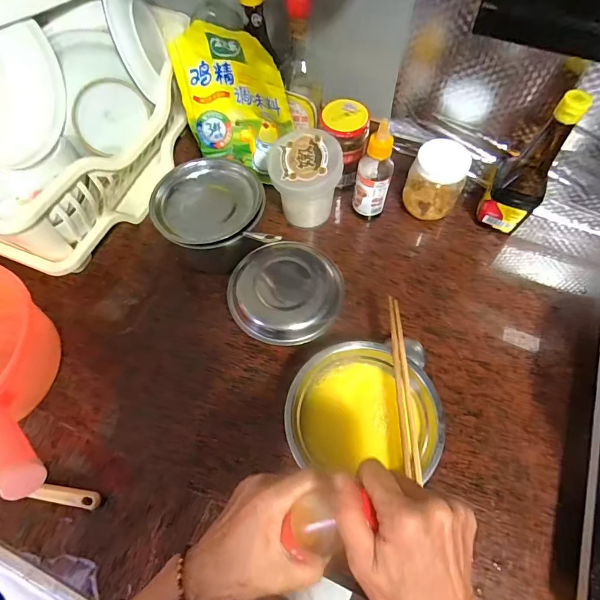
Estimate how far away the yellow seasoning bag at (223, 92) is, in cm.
57.9
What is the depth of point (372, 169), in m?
0.54
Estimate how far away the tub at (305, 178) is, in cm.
58.5
